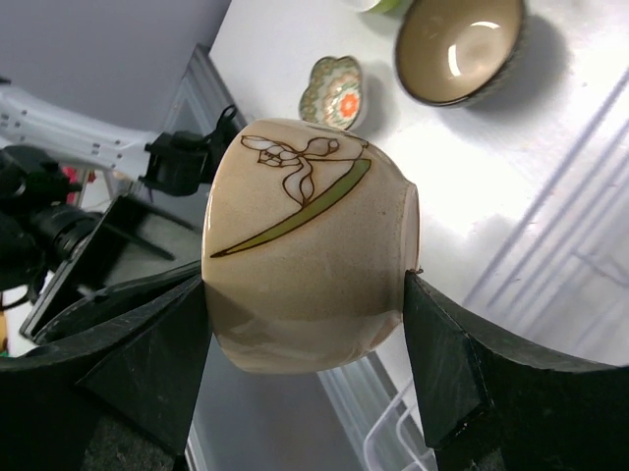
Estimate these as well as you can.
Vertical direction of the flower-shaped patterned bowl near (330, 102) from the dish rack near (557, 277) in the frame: up
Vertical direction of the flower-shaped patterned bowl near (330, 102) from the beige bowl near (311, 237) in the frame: up
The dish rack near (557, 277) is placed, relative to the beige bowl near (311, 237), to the right in this shot.
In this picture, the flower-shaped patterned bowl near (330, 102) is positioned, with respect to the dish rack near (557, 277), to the left.
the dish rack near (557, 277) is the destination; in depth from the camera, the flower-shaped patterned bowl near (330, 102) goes closer
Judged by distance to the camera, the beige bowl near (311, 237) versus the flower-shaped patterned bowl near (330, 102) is closer.
